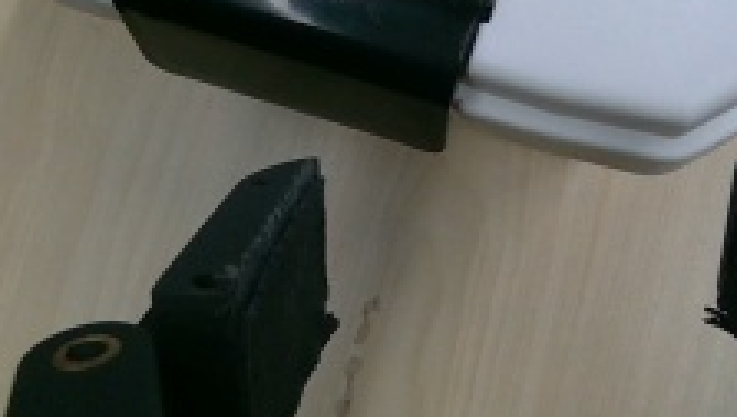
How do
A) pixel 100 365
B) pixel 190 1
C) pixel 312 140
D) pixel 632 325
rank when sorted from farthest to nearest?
pixel 312 140 > pixel 632 325 > pixel 190 1 > pixel 100 365

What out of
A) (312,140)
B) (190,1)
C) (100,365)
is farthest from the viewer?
(312,140)

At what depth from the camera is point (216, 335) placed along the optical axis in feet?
0.23

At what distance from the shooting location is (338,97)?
5.56 inches

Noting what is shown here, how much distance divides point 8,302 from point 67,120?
7.3 centimetres

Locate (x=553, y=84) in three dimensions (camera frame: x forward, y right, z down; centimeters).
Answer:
(12.2, 3.3, -2.2)

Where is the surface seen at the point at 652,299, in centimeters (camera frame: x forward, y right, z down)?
(25.4, 10.4, 3.4)

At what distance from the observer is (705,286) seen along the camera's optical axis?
250 millimetres

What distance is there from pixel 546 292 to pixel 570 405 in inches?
1.63

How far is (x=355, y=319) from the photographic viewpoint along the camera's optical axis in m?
0.27

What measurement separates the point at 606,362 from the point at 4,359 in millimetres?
228

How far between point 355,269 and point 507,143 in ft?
0.24

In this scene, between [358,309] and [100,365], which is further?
[358,309]

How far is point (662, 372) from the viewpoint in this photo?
25.3cm

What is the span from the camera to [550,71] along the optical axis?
121 mm

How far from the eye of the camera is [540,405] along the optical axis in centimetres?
26.1

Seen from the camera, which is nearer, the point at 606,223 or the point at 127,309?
the point at 606,223

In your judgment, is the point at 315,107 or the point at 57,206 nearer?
the point at 315,107

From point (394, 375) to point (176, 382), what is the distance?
203 millimetres

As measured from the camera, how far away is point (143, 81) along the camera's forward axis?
29.1 centimetres

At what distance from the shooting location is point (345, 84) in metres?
0.13

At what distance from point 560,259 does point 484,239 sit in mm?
29

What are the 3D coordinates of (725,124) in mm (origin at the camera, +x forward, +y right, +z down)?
(122, 65, -15)
